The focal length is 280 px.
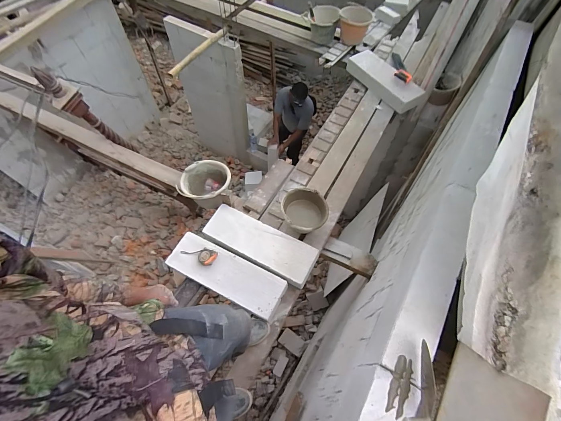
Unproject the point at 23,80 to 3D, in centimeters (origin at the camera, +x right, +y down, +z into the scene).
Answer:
(-160.6, -81.0, 171.8)

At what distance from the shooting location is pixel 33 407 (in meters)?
0.192

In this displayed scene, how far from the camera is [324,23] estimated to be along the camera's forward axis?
2.378 meters

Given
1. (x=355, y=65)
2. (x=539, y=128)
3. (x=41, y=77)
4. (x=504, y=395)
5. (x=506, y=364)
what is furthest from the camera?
(x=355, y=65)

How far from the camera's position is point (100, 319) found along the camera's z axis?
297mm

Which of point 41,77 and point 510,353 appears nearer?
point 510,353

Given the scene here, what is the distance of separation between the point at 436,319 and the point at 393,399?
0.215 m

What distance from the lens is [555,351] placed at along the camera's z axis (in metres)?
0.706

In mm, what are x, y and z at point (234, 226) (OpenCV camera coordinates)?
(-251, 87, 1507)

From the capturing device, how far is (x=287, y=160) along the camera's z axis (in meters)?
1.887

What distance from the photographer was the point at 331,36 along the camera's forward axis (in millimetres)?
2492

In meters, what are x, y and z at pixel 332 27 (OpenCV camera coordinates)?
(0.450, -1.600, 2.405)

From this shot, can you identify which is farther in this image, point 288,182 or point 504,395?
point 288,182

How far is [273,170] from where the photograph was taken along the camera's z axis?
185.5cm

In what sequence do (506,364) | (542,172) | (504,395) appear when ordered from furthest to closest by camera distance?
(542,172) → (506,364) → (504,395)

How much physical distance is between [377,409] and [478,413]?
0.636ft

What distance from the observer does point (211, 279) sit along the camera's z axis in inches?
54.69

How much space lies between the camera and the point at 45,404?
7.83 inches

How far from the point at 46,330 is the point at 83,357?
53mm

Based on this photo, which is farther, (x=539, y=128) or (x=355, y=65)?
(x=355, y=65)

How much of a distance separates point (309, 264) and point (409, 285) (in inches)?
26.62

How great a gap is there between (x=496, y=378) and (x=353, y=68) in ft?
7.427

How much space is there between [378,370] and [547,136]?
1223 mm
